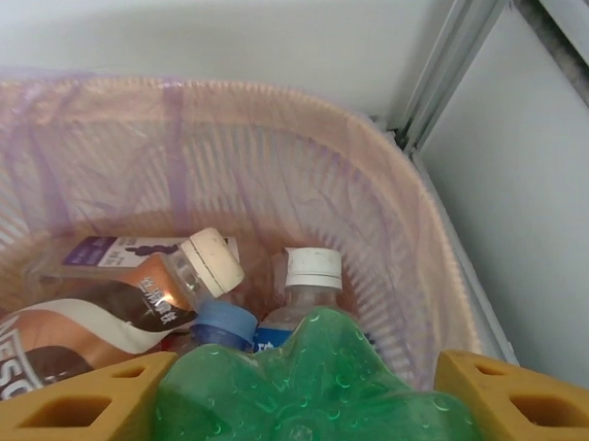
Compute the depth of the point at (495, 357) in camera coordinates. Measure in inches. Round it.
roughly 17 inches
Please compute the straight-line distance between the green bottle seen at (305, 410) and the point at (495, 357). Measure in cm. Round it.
roughly 44 centimetres
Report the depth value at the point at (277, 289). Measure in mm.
roughly 255 millimetres
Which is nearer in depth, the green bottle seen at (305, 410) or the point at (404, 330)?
the green bottle seen at (305, 410)
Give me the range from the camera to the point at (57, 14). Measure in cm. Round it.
roughly 33 centimetres
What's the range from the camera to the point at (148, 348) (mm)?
roughly 182 millimetres
